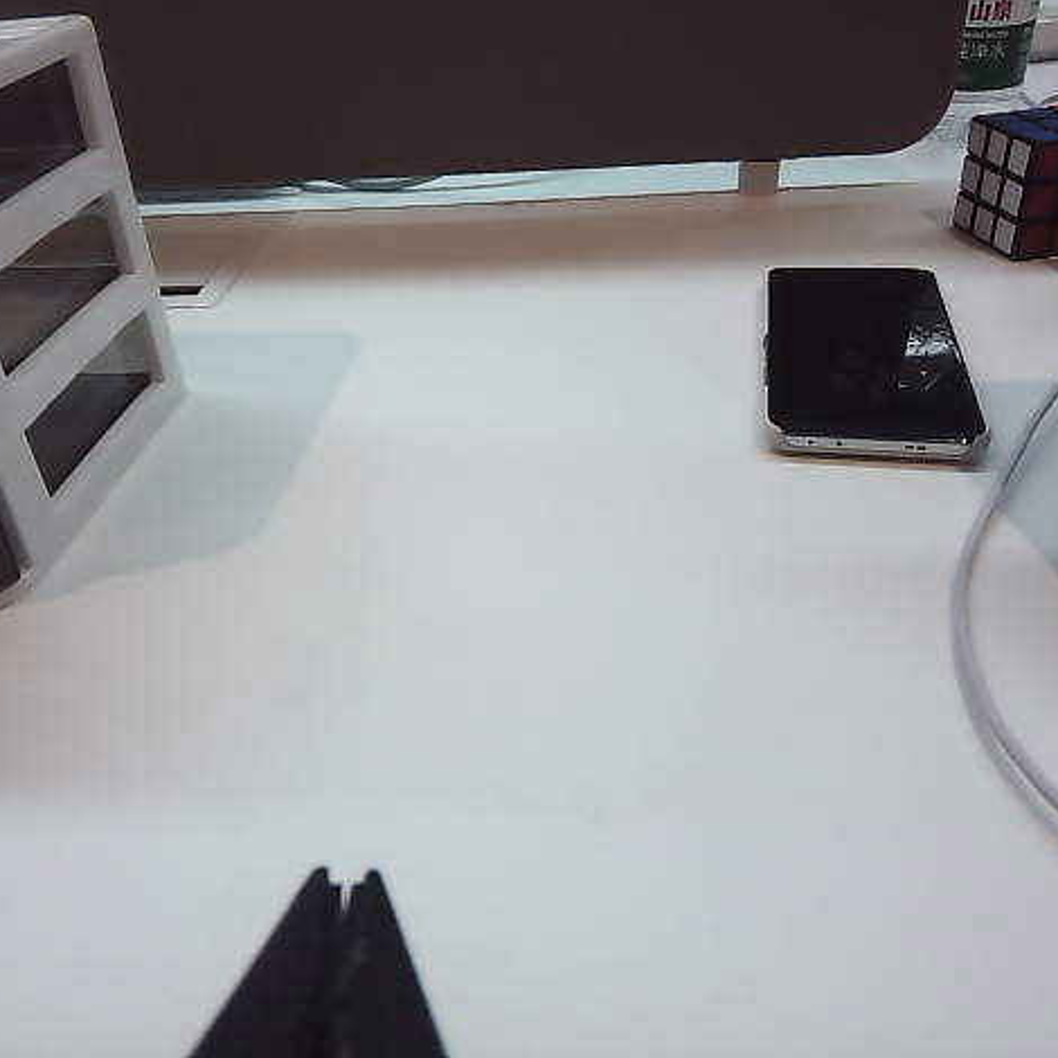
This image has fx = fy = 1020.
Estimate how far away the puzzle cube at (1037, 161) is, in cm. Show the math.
True span ≈ 7.6 cm
Endpoints: (1030, 108), (1050, 255)
Span in pixels = sqrt((1050 - 1030)^2 + (255 - 108)^2) = 148 px
Depth = focal length * true span / span in pixels = 1020 * 7.6 / 148 = 52.4 cm
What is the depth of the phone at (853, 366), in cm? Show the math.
True span ≈ 8.0 cm
Endpoints: (764, 366), (966, 366)
Span in pixels = 966 - 764 = 202 px
Depth = focal length * true span / span in pixels = 1020 * 8.0 / 202 = 40.4 cm
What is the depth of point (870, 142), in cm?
60.9
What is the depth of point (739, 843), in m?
0.254
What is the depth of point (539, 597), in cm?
33.7
